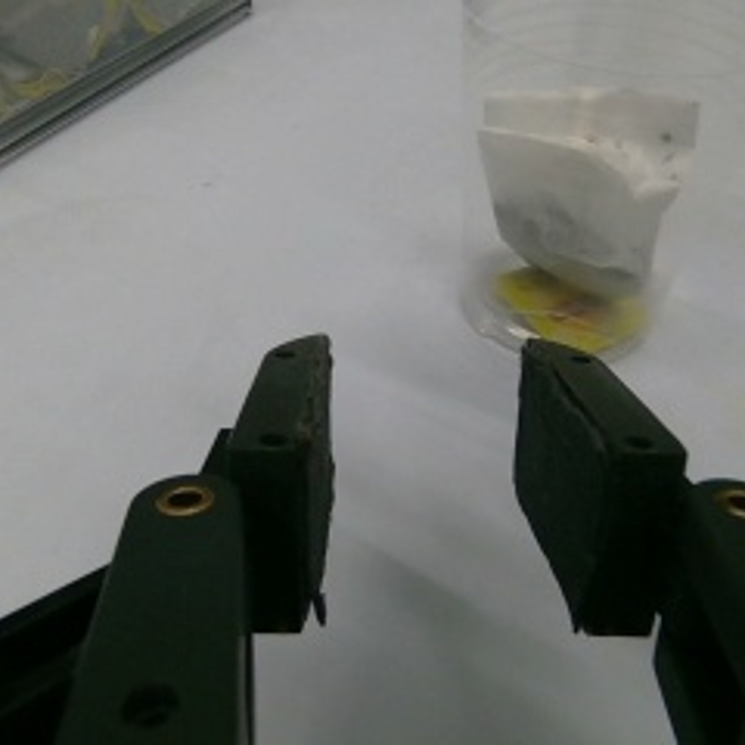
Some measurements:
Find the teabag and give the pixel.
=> (578, 194)
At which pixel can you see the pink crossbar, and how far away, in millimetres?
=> Can't see any pink crossbar.
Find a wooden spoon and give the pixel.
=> No wooden spoon in this image.
